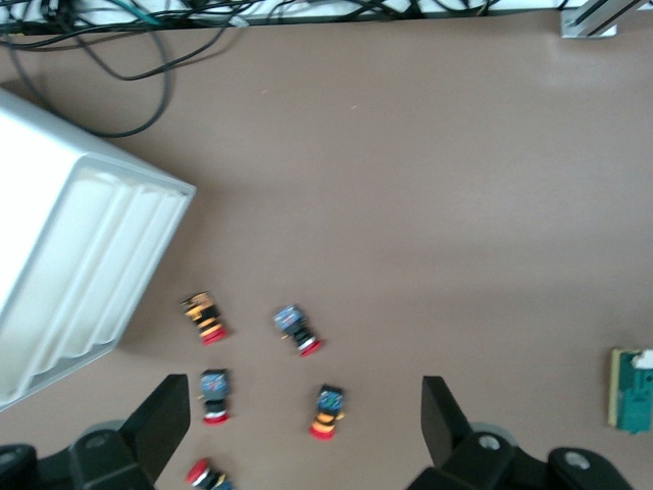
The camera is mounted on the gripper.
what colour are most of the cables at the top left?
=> black
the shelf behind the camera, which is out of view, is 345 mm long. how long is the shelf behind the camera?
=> 345 mm
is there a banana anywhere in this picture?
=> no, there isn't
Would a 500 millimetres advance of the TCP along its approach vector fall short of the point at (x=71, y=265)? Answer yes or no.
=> No.
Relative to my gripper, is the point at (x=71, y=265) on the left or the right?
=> Left.
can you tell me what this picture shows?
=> a tan surface seen from above with a few small colourful figures, a white plastic container, some tangled cables and black gripper parts at the bottom edge.
